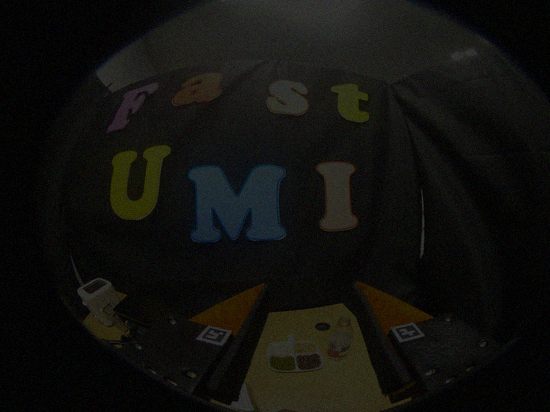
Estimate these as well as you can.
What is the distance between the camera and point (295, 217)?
roughly 61.5 centimeters
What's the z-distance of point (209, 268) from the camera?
roughly 58.5 centimeters
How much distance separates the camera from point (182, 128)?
roughly 57.0 centimeters
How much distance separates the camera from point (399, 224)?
roughly 59.5 centimeters
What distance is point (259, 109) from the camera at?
roughly 60.7 centimeters
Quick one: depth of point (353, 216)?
roughly 63.5 centimeters
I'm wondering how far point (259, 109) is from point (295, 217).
roughly 48.1 centimeters
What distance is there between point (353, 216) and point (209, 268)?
roughly 56.4 centimeters
